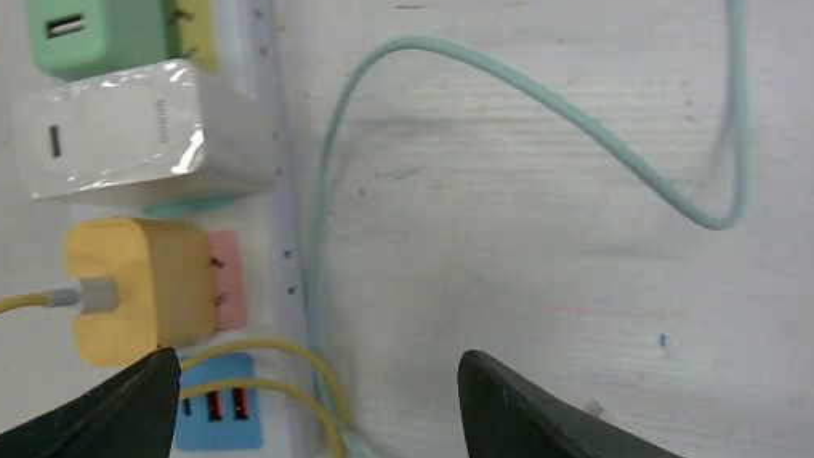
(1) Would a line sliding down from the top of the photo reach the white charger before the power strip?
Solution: yes
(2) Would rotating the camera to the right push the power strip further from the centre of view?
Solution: yes
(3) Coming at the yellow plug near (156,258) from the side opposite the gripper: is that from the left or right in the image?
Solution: left
